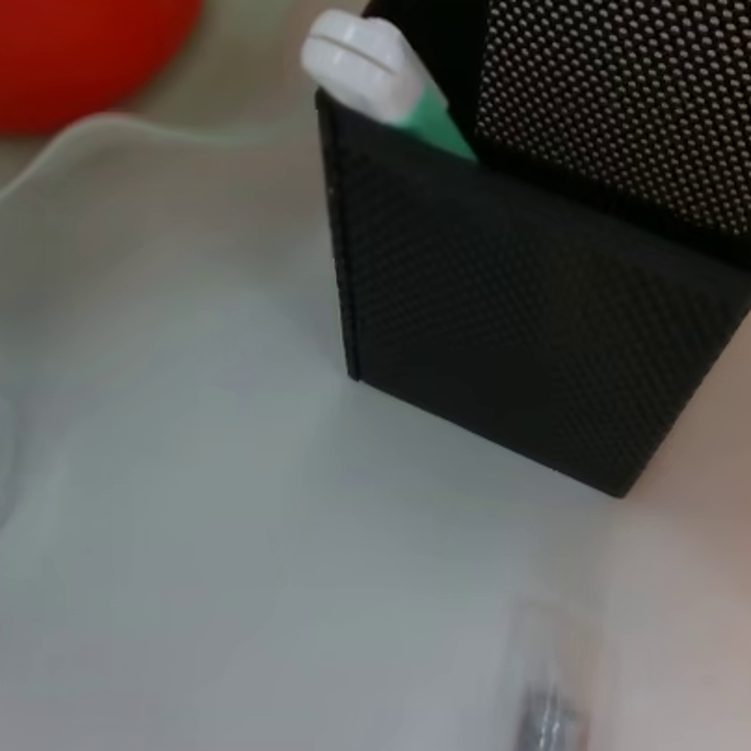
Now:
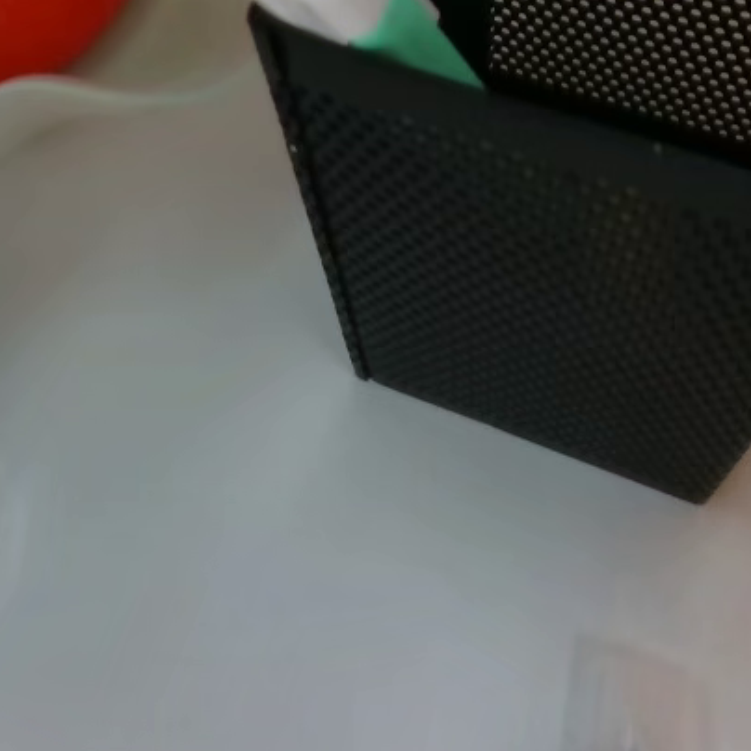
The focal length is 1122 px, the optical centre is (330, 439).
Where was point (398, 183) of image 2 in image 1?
[408, 224]
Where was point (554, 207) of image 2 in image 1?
[523, 250]
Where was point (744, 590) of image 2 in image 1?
[652, 569]
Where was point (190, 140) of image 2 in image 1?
[220, 173]
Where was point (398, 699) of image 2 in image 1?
[369, 641]
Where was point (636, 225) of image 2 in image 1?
[580, 268]
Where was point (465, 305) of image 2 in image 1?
[448, 322]
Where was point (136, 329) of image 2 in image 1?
[166, 327]
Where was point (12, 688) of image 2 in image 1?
[47, 616]
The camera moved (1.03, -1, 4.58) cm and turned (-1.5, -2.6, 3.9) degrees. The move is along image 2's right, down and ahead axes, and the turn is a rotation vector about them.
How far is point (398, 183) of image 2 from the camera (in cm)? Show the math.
Match in image 1: (408, 224)
Lens distortion: small
Corrected for the turn = (408, 224) rotated by (1.5, 2.6, -3.9) degrees = (444, 186)
Disparity in x = 444 - 398 = 46 px
Pixels from centre = 444 - 330 = 114 px
Depth = (focal length · move right - pixels from centre · move ahead) / disparity = (1122 · 1.03 - 114 · 4.58) / 46 = (1155.66 - 522.12) / 46 = 633.54 / 46 = 13.8 cm
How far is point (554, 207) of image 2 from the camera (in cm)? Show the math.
Match in image 1: (523, 250)
Lens distortion: small
Corrected for the turn = (523, 250) rotated by (1.5, 2.6, -3.9) degrees = (562, 203)
Disparity in x = 562 - 554 = 8 px, too small to triangulate
Depth ≈ 12.9 cm
